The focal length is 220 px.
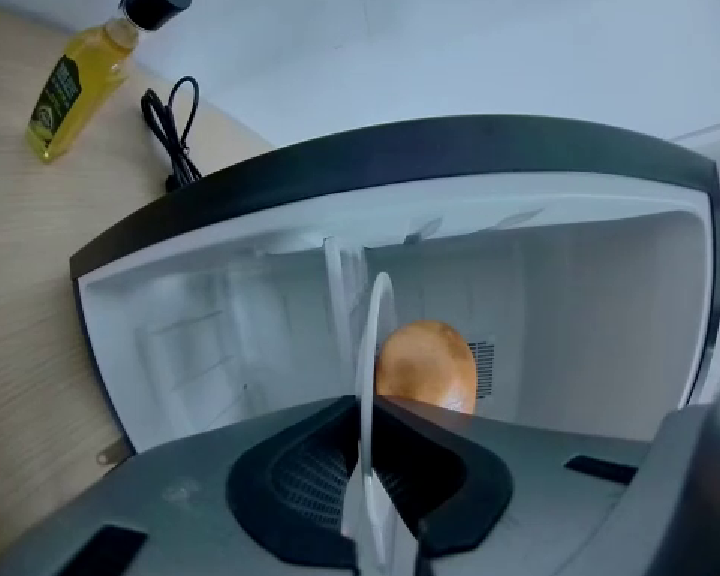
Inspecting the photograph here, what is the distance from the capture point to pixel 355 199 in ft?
0.223

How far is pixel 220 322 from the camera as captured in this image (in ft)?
0.844

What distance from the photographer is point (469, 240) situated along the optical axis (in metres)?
0.244

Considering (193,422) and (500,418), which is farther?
(500,418)

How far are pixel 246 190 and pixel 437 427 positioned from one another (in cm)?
11.0

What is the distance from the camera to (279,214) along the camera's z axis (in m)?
0.072

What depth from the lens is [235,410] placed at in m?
0.255

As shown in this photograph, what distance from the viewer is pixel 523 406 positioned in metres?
0.248

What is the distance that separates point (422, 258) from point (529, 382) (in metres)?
0.215

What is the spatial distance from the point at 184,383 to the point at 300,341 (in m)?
0.147

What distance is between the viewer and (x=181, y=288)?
20.4cm

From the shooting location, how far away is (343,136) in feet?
0.205

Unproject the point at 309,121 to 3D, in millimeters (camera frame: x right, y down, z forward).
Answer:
(-111, -369, 427)

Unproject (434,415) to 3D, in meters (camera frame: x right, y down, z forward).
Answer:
(0.031, 0.052, 0.083)

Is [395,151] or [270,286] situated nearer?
[395,151]

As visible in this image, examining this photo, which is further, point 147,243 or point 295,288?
point 295,288

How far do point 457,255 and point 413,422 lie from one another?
0.215 m
